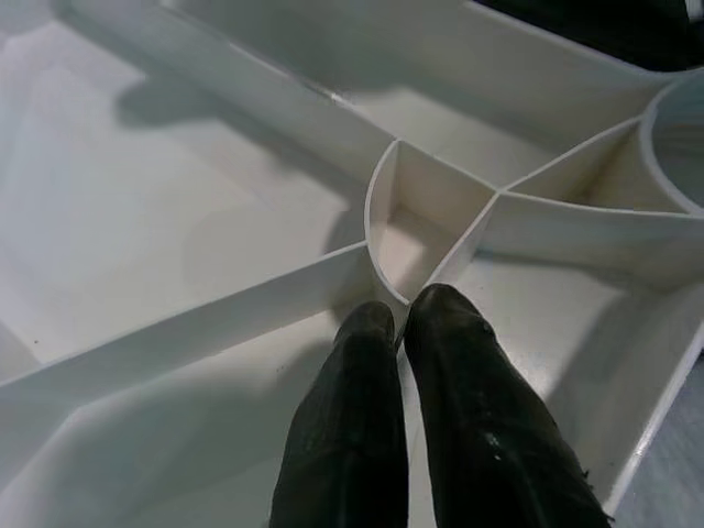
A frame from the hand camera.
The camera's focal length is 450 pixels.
### Looking at this photo, what's the depth of point (72, 253)?
A: 15 inches
B: 23 inches
C: 6 inches
D: 10 inches
C

### Pick the farther one: point (414, 311) or point (141, 391).
A: point (141, 391)
B: point (414, 311)
A

### Check whether the distance from the camera to point (351, 117) is below 10 inches.
A: Yes
B: No
A

### Can you see whether point (213, 261) or point (667, 260) is farther from the camera?
A: point (213, 261)
B: point (667, 260)
A

### From this vantage point, how far off is point (578, 257)?
A: 11 inches
B: 5 inches
B

